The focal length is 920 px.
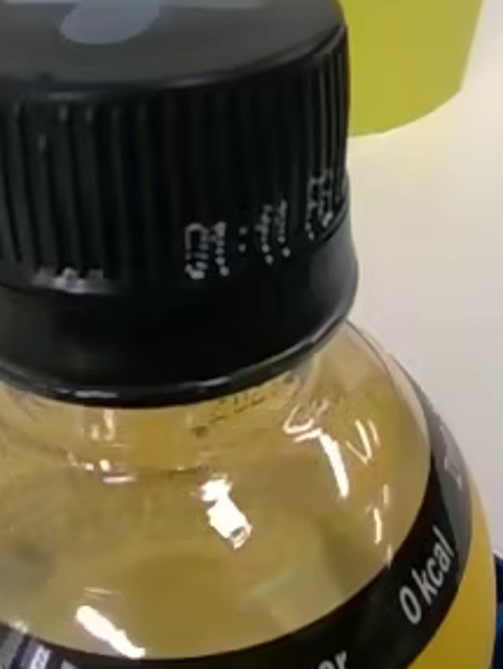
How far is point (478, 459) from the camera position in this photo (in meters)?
0.30

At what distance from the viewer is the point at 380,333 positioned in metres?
0.35

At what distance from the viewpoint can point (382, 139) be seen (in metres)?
0.44

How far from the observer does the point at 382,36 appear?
40.8cm

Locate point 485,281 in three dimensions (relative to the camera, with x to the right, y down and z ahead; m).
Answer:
(0.092, -0.021, 0.367)

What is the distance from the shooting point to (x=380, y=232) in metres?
0.39

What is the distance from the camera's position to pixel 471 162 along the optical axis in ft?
1.40

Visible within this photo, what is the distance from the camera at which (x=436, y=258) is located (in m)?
0.38

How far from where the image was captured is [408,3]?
40.0cm

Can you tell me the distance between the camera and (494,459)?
304mm
